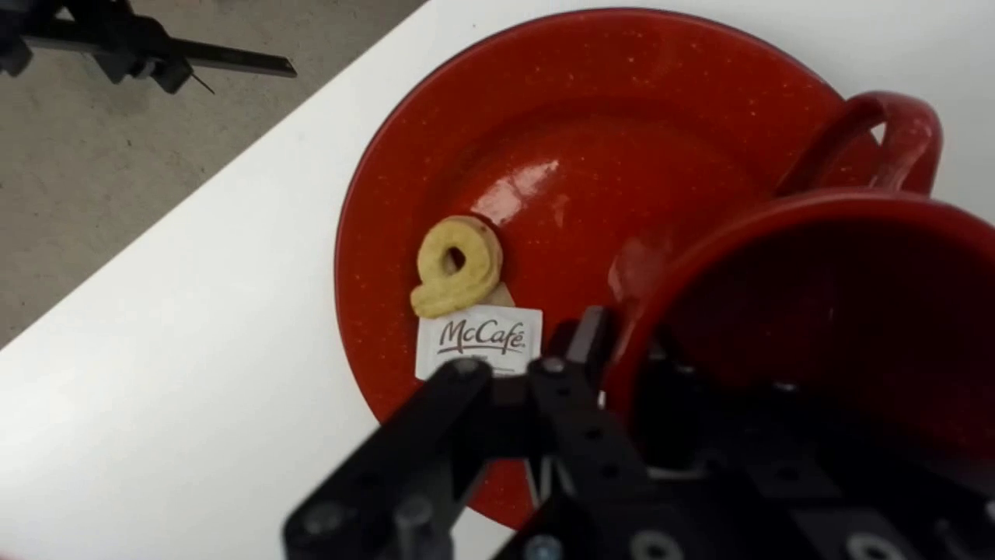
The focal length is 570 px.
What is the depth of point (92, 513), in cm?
41.5
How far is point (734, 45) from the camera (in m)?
0.221
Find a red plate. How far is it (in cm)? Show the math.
Position in the image: (616, 117)
Opposite edges: (336, 280), (781, 52)
Size in the image = sqrt((781 - 336)**2 + (280 - 52)**2) = 500 px
Real size ~ 22.4 cm
Distance = focal length * real size / size in the image = 570 * 22.4 / 500 = 25.5 cm
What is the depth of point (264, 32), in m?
1.214
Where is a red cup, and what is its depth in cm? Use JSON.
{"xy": [827, 296], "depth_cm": 18.7}
